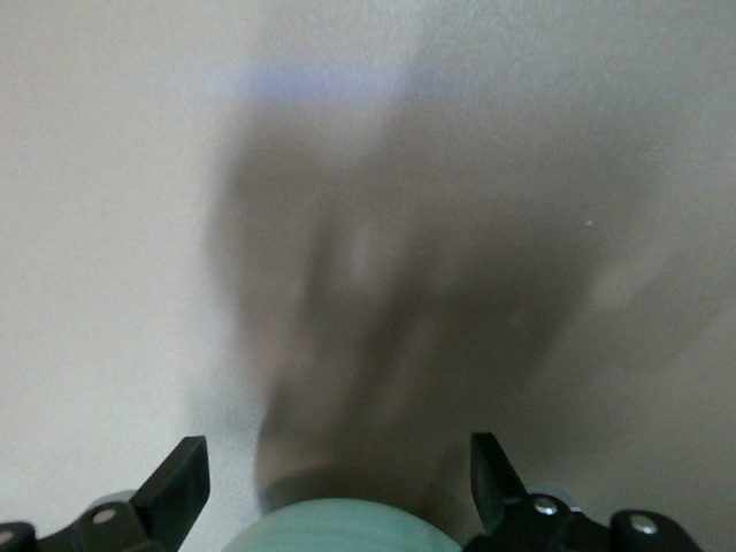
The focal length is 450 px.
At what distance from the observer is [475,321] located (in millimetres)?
144

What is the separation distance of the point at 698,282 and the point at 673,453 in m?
0.067

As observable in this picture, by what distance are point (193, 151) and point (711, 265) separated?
0.153 metres

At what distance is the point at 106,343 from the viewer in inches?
6.88

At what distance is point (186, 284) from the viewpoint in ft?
0.511

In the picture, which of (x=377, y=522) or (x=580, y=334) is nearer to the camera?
(x=580, y=334)

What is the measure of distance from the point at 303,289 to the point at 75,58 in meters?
0.094

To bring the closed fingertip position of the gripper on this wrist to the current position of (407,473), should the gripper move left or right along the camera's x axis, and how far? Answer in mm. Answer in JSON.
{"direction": "right", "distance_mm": 26}

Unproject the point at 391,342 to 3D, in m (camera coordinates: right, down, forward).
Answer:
(0.007, 0.022, 0.153)

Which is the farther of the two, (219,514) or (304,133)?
(219,514)

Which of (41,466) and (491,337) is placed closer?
(491,337)

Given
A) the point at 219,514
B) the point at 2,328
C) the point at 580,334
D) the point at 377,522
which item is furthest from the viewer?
the point at 219,514

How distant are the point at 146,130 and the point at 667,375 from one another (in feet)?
0.588

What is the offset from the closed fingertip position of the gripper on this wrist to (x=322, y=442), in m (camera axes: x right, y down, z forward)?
(-0.009, 0.007, 0.016)

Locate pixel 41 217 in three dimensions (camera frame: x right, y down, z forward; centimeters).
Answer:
(-11.4, -2.1, 15.3)

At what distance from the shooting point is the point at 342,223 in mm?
136

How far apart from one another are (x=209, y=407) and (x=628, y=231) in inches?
6.42

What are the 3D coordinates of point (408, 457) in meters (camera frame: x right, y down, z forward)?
(0.015, 0.071, 0.175)

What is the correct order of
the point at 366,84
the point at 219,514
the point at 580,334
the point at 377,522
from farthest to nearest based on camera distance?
the point at 219,514 → the point at 377,522 → the point at 580,334 → the point at 366,84

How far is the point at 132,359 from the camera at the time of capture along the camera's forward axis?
0.176m

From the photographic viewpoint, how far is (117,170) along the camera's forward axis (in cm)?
14.1

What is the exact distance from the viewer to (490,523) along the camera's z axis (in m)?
0.123

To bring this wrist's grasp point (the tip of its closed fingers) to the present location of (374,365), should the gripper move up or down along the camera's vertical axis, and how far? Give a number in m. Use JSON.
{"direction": "up", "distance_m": 0.029}

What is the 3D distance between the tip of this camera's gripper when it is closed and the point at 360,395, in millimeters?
18

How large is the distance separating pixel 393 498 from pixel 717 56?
18.2 cm

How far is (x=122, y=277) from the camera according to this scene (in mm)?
159

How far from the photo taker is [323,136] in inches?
4.93
